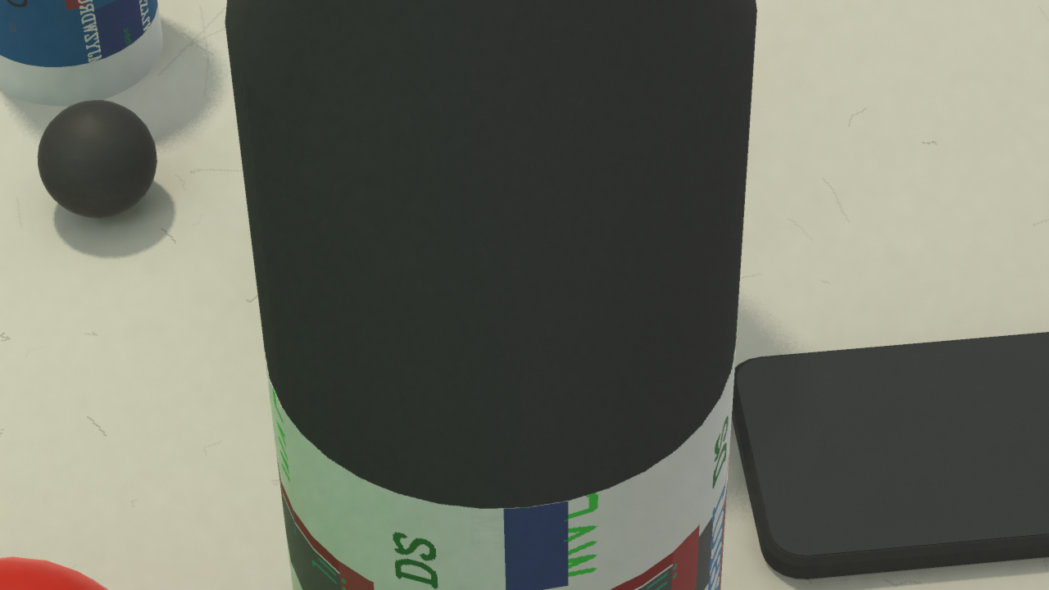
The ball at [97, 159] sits 711 mm from the camera.
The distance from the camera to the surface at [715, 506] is 494 mm.
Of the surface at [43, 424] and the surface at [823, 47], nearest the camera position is the surface at [43, 424].
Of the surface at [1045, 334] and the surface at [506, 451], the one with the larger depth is the surface at [1045, 334].
